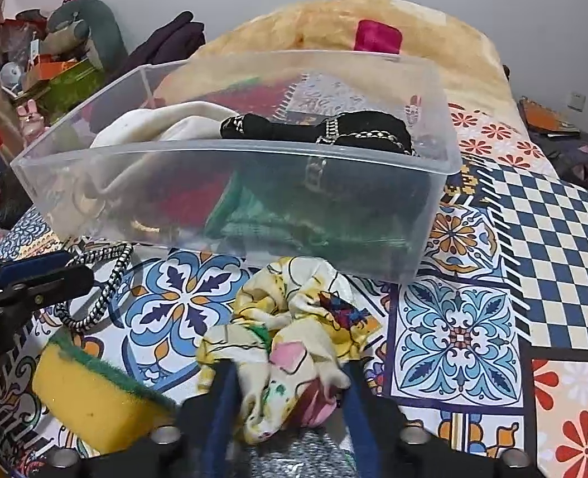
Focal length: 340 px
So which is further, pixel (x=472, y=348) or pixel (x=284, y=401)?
pixel (x=472, y=348)
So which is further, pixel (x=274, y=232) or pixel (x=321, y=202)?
pixel (x=274, y=232)
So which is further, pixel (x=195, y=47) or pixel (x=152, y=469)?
pixel (x=195, y=47)
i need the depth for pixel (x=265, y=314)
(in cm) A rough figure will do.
12
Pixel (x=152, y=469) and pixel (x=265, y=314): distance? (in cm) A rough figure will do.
7
